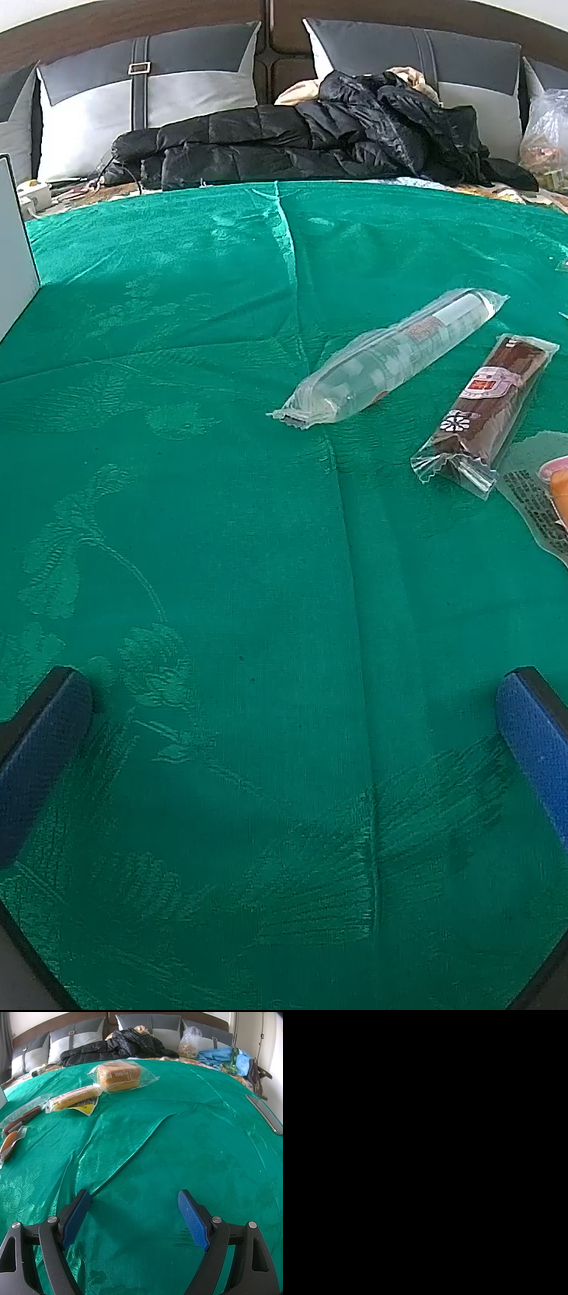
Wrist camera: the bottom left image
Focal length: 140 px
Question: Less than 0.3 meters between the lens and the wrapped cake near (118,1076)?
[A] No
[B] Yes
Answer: [B]

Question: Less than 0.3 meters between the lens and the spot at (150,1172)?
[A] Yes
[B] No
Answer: [A]

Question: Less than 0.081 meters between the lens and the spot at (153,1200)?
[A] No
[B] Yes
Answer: [A]

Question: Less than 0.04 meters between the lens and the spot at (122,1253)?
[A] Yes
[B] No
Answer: [B]

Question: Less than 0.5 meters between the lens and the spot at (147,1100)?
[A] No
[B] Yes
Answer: [B]

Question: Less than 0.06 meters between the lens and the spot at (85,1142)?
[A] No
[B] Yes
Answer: [A]

